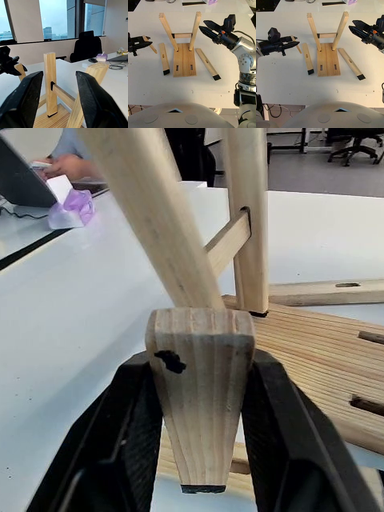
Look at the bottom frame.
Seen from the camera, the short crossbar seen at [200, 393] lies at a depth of eight centimetres.
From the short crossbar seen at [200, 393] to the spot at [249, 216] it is twenty-two centimetres.
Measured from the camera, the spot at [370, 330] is twenty-six centimetres away.
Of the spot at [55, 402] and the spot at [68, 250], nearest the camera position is the spot at [55, 402].
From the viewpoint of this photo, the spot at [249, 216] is twenty-five centimetres away.
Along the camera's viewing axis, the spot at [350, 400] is twenty centimetres out.
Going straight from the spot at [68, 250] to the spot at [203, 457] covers fifty-eight centimetres.
